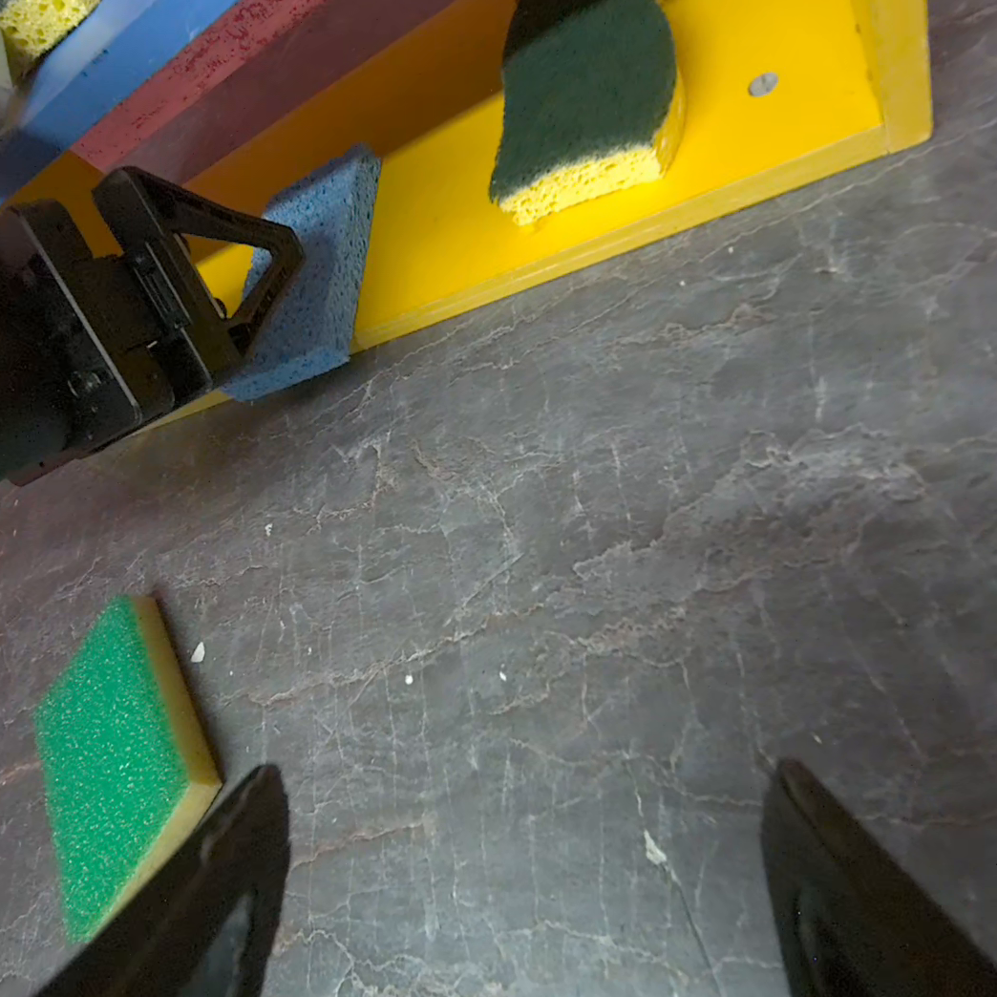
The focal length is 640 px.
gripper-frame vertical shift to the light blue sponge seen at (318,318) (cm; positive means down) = -0.5
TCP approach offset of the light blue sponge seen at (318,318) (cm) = 21.8
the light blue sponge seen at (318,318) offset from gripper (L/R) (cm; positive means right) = -9.0
